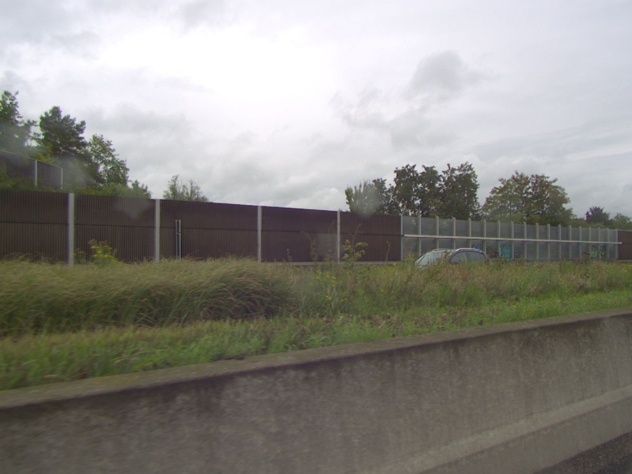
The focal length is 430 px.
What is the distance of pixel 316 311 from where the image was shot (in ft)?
14.9

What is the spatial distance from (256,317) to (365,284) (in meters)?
1.80

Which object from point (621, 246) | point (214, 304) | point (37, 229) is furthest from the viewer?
point (621, 246)

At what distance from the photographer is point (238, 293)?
12.4 ft

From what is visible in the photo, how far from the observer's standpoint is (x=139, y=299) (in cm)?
332

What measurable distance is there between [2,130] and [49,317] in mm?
41986

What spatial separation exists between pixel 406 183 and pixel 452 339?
63747mm

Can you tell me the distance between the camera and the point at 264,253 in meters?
25.6

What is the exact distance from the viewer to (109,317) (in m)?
3.19

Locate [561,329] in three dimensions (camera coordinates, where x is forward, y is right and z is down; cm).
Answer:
(359, 194, 71)

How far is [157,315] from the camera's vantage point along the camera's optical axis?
3.41m

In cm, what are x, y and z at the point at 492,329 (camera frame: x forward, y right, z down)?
(308, 121, 62)

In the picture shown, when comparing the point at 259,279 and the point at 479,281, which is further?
the point at 479,281

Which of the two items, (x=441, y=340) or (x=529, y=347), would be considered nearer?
(x=441, y=340)

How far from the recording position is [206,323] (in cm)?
334

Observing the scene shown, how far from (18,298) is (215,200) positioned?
21262 mm

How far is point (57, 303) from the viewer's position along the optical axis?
3.00 meters

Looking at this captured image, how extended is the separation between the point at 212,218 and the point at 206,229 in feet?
2.29

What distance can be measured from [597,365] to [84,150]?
2491 inches

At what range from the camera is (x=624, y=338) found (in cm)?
414

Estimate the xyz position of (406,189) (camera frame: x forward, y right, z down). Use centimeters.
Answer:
(6475, 1313, -670)

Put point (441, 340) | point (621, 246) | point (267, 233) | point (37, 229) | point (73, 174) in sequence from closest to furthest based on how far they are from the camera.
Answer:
point (441, 340) → point (37, 229) → point (267, 233) → point (73, 174) → point (621, 246)
